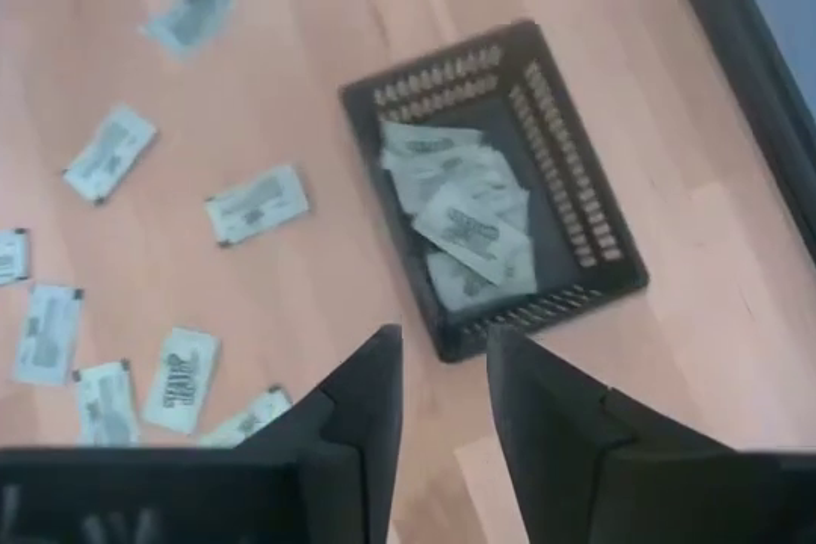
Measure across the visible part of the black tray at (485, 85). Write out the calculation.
Actual size ≈ 11.2 cm
Opposite edges: (389, 228), (591, 149)
Apparent size = √((591 - 389)² + (228 - 149)²) = 217 px
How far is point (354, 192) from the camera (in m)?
0.309
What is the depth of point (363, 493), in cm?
6.8
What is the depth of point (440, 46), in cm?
31.6
